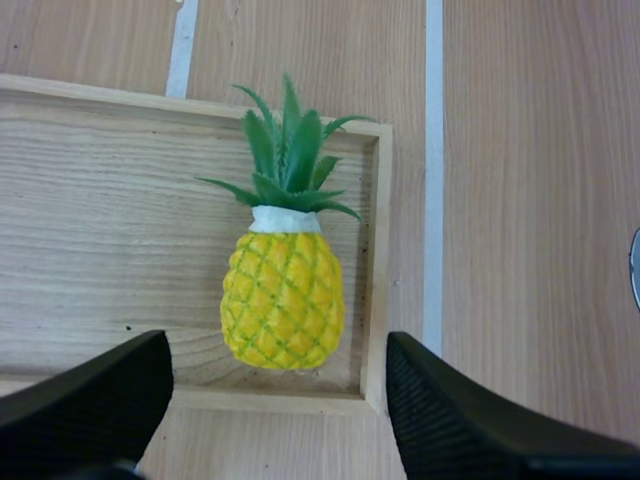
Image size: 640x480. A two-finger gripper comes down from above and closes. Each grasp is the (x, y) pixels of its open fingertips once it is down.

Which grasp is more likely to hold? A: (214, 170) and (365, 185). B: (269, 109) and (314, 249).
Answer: A

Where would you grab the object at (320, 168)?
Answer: [[212, 228], [352, 233]]

